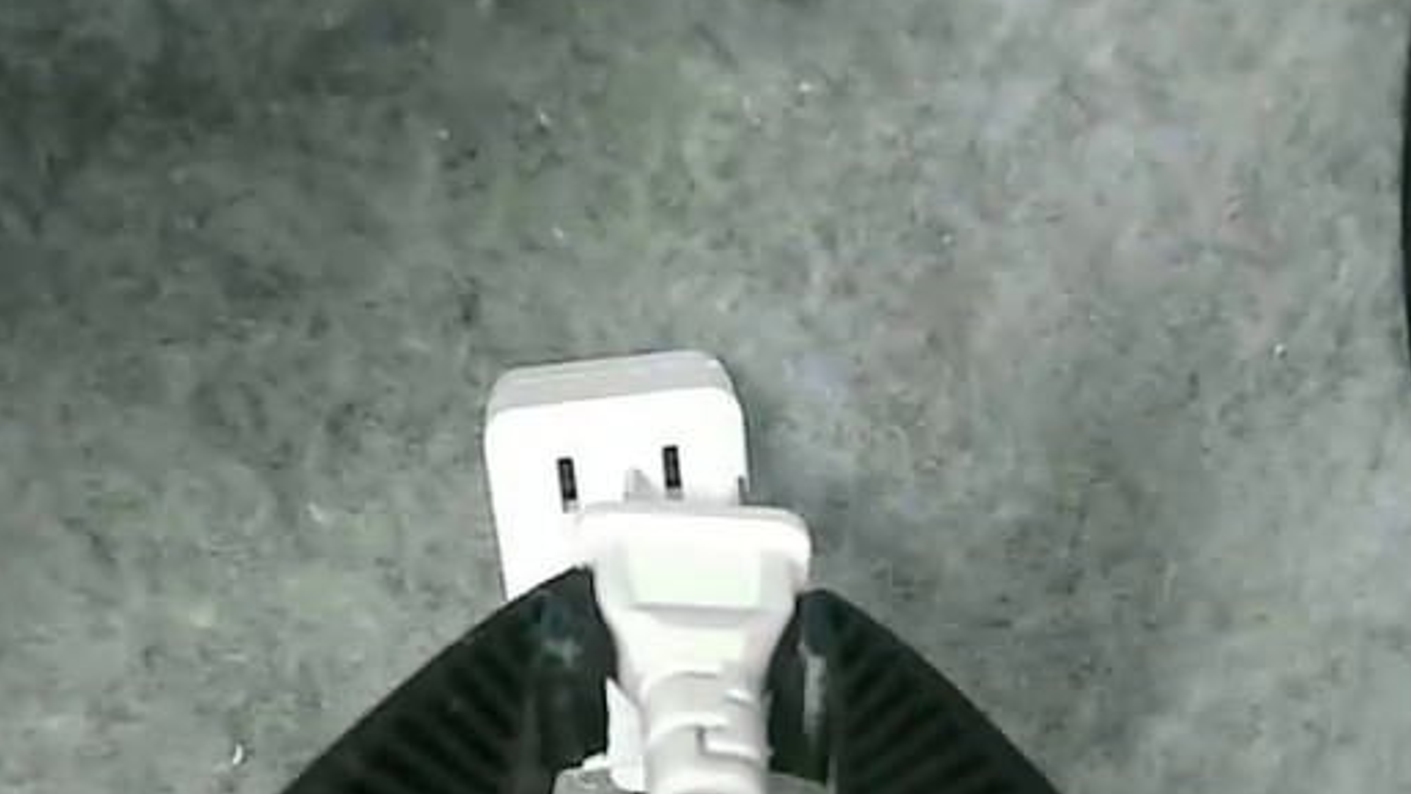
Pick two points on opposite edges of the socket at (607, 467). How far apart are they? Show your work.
Real size: about 3.0 cm
Opposite edges: (490, 487), (745, 445)
Apparent size = sqrt((745 - 490)^2 + (487 - 445)^2) = 258 px
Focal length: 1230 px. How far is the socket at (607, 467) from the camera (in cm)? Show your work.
Depth = focal length * real size / apparent size = 1230 * 3.0 / 258 = 14.3 cm
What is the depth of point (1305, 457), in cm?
17.5
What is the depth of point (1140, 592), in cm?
17.8
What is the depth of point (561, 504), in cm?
14.5
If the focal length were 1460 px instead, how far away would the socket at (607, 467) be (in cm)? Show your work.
Depth = focal length * real size / apparent size = 1460 * 3.0 / 258 = 17.0 cm
